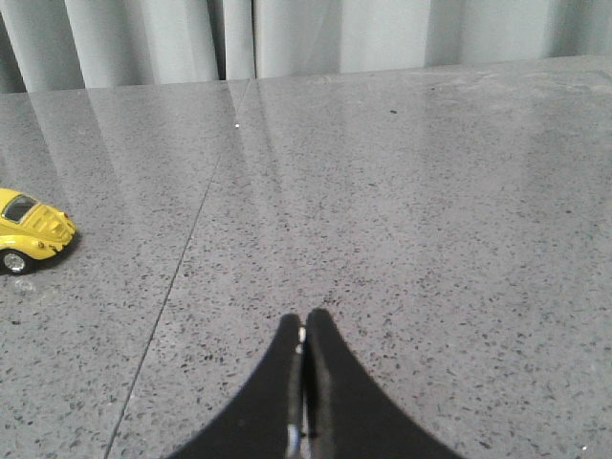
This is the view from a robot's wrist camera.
Question: Say the depth of the spot at 596,139.
1. 394 mm
2. 696 mm
3. 223 mm
Answer: 1.

Question: Find the real distance, not the image one, between the spot at 564,219 and the spot at 596,139.
1. 319 mm
2. 150 mm
Answer: 2.

Question: Give me the direct distance from the yellow beetle seen at 32,231 to the spot at 94,251.
1. 65 mm
2. 35 mm
Answer: 2.

Question: Estimate the camera's range to the spot at 212,373.
1. 37 mm
2. 114 mm
3. 65 mm
4. 199 mm
Answer: 4.

Question: the depth at the spot at 338,440?
1. 64 mm
2. 45 mm
Answer: 1.

Question: the camera and the yellow beetle seen at 32,231 less than 100 mm apart?
1. Yes
2. No
Answer: 2.

